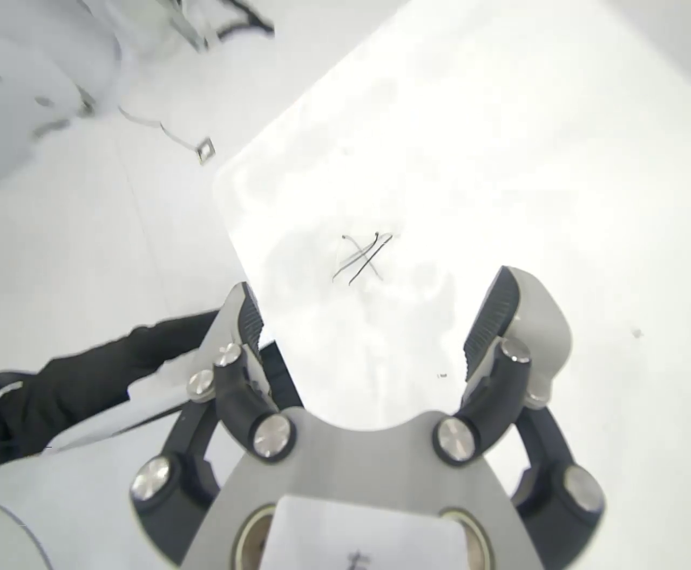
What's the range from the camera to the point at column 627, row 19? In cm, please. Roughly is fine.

Roughly 28 centimeters

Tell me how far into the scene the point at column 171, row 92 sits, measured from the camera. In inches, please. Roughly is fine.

Roughly 57 inches

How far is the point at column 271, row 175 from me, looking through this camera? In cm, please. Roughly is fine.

Roughly 40 centimeters

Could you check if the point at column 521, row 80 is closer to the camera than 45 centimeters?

Yes

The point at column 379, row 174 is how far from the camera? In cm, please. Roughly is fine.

Roughly 35 centimeters

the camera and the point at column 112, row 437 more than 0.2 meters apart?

Yes

